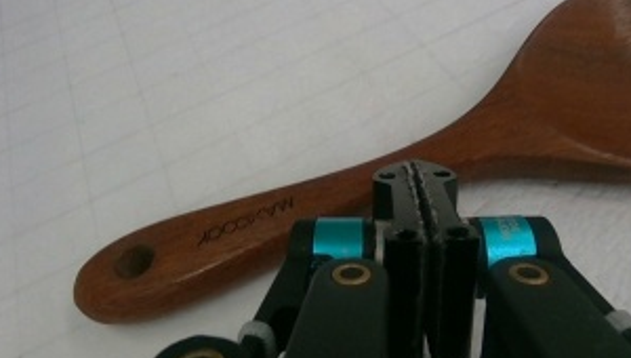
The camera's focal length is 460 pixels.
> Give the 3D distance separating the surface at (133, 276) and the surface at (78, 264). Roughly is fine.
3 cm
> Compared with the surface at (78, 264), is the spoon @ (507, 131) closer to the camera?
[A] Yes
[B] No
A
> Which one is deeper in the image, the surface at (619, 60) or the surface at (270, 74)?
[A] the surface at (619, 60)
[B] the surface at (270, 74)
B
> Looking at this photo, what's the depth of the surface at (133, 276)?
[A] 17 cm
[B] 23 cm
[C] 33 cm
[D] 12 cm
D
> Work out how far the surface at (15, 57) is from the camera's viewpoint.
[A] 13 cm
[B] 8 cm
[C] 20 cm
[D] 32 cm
C
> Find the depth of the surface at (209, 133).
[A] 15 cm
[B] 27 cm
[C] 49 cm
A
